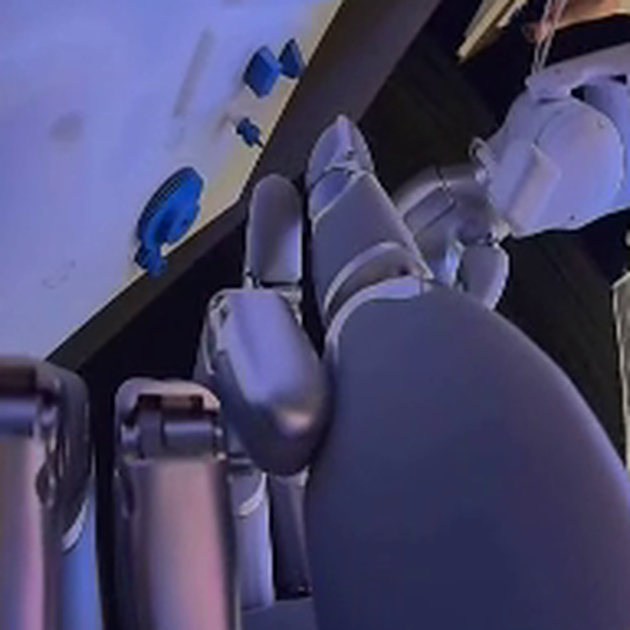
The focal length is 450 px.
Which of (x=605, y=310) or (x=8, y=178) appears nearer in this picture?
(x=8, y=178)

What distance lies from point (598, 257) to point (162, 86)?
3082 mm

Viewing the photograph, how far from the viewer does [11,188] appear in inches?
6.50

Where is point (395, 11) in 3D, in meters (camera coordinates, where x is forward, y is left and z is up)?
(0.485, -0.094, 0.295)

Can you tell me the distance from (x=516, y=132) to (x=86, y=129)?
306 millimetres

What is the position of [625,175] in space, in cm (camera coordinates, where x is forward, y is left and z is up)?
(30.9, -25.8, 9.7)

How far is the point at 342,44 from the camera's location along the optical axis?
419 mm

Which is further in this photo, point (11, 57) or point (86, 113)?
point (86, 113)

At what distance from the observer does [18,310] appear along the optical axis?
0.227 m

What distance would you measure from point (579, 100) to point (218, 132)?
291mm

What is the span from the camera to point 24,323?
243 millimetres

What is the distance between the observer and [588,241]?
2.496 meters

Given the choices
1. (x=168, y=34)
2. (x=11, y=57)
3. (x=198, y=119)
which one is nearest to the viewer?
(x=11, y=57)

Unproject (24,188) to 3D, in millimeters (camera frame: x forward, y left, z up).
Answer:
(173, 131, 46)

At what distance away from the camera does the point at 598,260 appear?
258.3cm

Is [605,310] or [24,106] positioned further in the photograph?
[605,310]

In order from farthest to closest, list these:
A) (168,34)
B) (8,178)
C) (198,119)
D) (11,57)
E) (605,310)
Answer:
(605,310) → (198,119) → (168,34) → (8,178) → (11,57)

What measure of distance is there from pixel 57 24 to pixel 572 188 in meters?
0.344

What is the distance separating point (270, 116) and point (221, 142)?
0.063m

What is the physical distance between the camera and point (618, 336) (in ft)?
7.960

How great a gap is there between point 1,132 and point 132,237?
0.172 m

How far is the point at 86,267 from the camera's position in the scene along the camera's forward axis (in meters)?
0.277

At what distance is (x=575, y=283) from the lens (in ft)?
7.290
